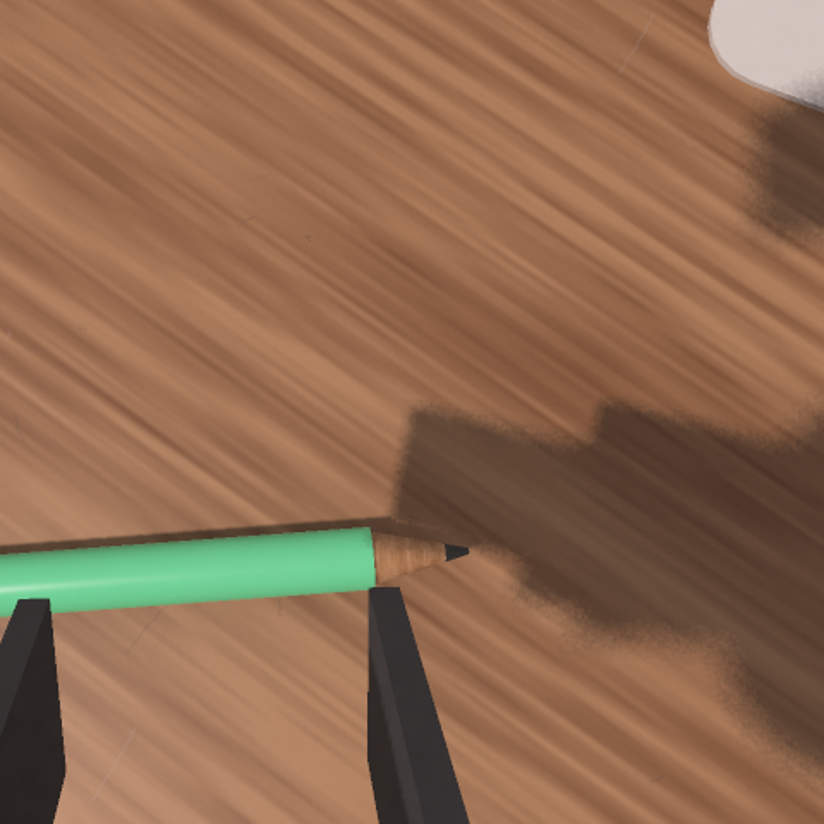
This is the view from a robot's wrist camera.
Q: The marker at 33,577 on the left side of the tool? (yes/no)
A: yes
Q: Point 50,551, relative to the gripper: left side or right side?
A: left
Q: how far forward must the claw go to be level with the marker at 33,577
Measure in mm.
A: about 78 millimeters
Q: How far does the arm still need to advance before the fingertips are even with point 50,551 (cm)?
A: about 8.4 centimeters
